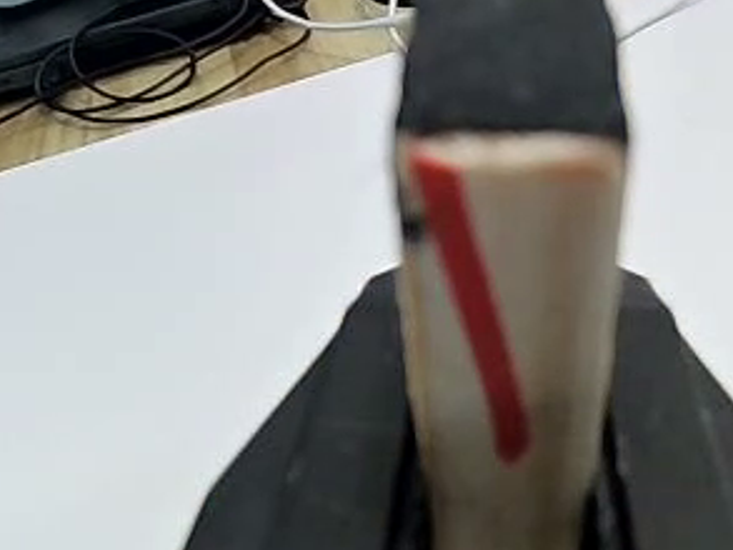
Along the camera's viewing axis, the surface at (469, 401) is 5.7 cm out.
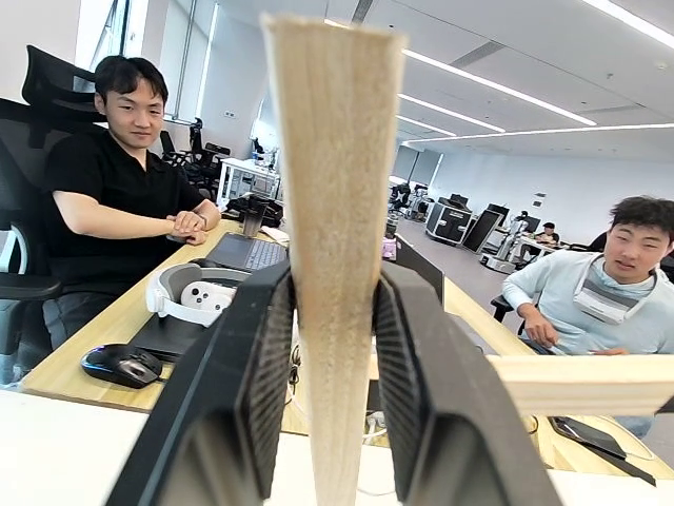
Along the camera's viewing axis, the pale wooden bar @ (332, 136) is 6.8 cm out.
